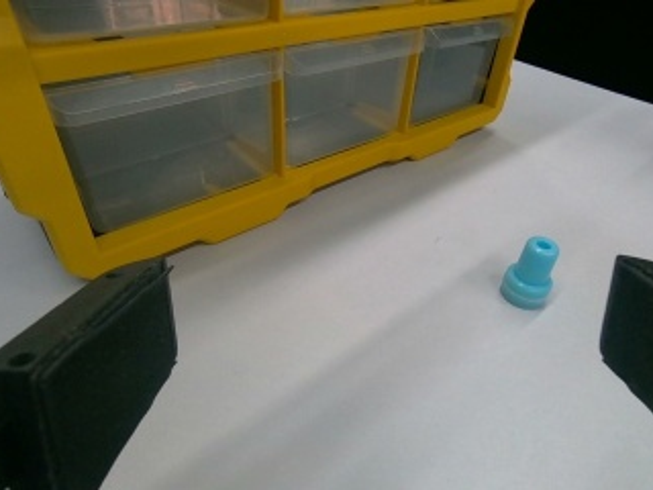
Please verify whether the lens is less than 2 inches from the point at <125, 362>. no
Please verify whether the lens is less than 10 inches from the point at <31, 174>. yes
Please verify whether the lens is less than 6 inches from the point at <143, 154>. no
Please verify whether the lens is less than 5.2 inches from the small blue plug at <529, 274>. no
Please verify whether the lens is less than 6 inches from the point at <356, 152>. no
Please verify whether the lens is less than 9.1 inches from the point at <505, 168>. no
